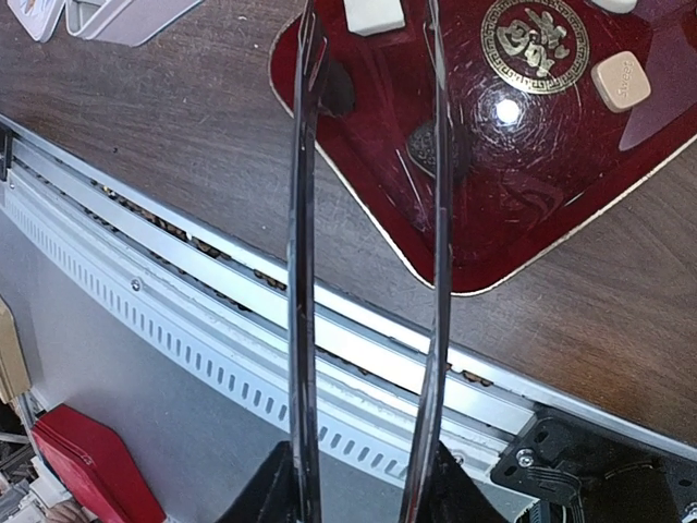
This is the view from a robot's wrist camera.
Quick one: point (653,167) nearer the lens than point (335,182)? yes
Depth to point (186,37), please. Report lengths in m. 0.201 m
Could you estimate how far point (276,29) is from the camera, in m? 0.183 m
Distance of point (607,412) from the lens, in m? 0.181 m
